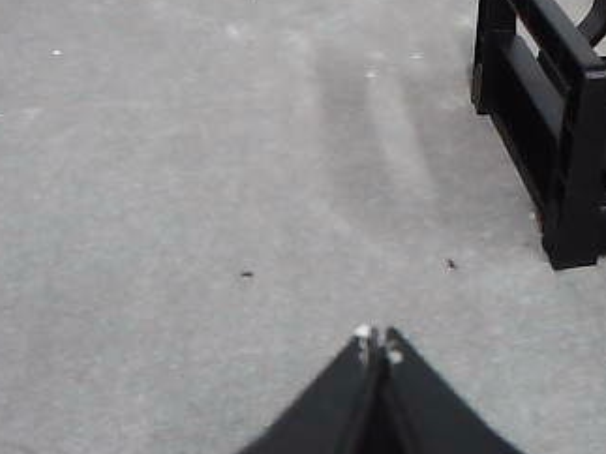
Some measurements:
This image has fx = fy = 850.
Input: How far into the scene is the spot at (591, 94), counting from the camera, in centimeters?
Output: 25.4 cm from the camera.
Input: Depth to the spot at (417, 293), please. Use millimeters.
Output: About 289 mm.
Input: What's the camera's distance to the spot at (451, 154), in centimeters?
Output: It's roughly 35.2 cm from the lens.
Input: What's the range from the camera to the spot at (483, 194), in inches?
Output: Close to 13.0 in.
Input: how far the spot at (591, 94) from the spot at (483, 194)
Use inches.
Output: Somewhere around 3.3 in.
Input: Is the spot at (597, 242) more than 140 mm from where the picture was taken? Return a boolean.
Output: true
